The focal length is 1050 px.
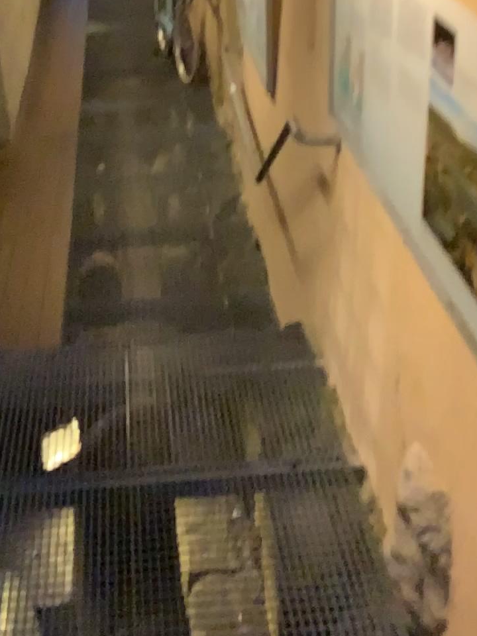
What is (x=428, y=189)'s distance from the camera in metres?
2.75

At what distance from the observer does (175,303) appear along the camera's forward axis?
4962 mm

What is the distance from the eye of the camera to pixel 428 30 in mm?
2586

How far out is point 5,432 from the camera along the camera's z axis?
4064 millimetres

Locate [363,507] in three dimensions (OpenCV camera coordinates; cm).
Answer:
(43, 65, 373)

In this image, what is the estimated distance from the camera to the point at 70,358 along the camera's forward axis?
455 centimetres

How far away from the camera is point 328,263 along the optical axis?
14.0 ft

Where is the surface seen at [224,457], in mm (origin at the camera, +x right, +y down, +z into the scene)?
(-53, 513, 3918)

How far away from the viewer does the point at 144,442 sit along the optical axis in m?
4.00

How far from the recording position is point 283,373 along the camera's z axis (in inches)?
172

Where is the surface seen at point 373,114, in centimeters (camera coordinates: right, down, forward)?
(42, -63, 324)

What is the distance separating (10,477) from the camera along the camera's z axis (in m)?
3.83
